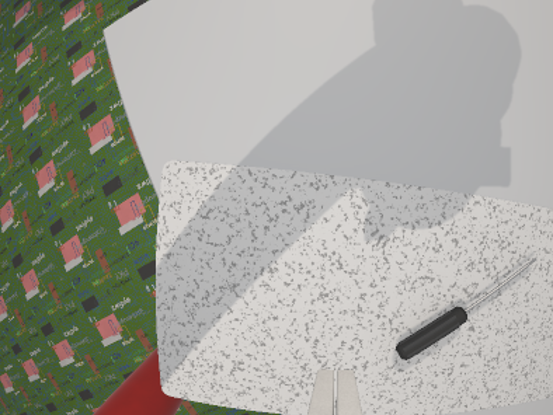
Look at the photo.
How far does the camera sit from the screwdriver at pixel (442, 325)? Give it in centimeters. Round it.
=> roughly 22 cm
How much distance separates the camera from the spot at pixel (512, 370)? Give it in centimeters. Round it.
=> roughly 22 cm
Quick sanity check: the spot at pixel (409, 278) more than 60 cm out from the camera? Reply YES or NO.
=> NO
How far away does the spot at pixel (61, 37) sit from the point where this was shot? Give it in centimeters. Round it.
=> roughly 110 cm
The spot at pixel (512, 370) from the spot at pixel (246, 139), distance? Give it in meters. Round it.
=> roughly 0.32 m
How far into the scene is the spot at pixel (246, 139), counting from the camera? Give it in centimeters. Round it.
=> roughly 25 cm
